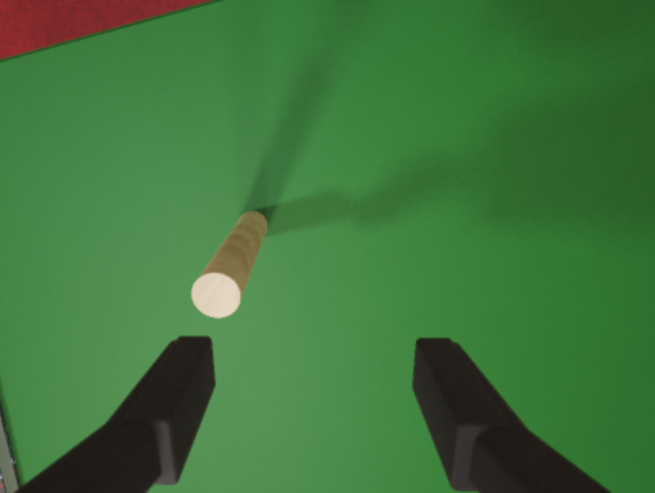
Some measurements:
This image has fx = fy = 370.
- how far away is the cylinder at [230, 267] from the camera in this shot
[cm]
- 12.8 centimetres
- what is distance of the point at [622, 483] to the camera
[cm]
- 28.3 centimetres
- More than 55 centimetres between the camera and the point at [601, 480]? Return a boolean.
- False
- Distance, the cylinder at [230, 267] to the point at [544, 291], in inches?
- 7.5 inches
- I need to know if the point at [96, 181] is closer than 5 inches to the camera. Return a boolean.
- False
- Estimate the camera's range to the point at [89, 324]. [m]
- 0.221 metres
